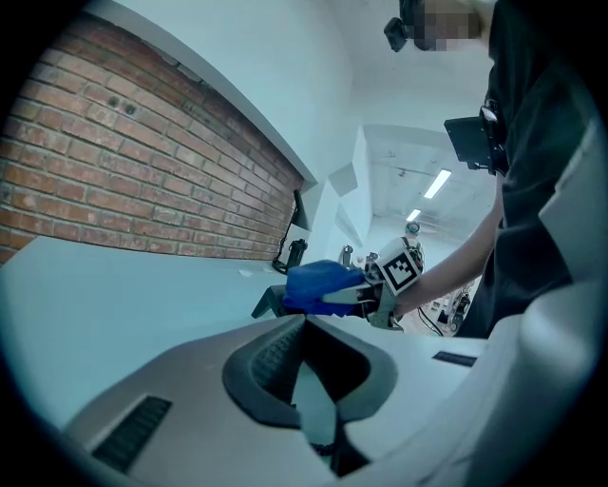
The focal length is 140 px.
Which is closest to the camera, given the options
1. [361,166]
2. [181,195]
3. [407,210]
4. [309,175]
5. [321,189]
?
[181,195]

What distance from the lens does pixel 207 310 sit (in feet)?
0.90

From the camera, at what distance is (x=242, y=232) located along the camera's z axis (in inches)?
29.38

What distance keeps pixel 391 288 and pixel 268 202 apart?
804 mm

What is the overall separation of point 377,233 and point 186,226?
5.31 m

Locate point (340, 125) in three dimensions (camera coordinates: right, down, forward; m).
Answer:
(0.321, -1.036, 1.034)

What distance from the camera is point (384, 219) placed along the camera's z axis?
16.027 feet

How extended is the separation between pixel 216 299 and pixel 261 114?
71.3 centimetres

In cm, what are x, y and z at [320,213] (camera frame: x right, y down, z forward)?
(13.2, -23.2, 111.8)

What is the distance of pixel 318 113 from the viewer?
2.522 ft

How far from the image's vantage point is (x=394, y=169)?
2827mm

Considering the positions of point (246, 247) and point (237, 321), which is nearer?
point (237, 321)

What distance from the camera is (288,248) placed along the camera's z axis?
0.86 meters

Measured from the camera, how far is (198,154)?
1.431 ft

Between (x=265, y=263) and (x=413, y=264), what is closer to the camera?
(x=413, y=264)

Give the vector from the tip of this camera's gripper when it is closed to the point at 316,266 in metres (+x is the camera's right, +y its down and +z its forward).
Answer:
(0.017, -0.007, 0.162)

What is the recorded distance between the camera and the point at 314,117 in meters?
0.75

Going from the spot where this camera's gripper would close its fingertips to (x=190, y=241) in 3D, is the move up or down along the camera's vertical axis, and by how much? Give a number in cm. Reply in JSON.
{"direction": "up", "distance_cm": 6.0}

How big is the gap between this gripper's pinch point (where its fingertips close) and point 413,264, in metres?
0.22

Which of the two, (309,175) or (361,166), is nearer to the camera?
(309,175)

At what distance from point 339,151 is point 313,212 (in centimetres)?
54.3

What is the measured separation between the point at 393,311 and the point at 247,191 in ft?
2.54

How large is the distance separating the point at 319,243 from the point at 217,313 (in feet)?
3.39

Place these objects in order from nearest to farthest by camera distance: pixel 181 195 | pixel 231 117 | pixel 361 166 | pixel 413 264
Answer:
pixel 413 264, pixel 181 195, pixel 231 117, pixel 361 166

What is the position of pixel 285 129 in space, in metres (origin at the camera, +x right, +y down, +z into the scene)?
(-0.093, -0.567, 0.608)

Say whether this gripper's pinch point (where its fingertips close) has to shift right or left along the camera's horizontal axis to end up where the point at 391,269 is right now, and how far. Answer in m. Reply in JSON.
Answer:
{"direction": "right", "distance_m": 0.146}

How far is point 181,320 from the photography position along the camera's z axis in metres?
0.21
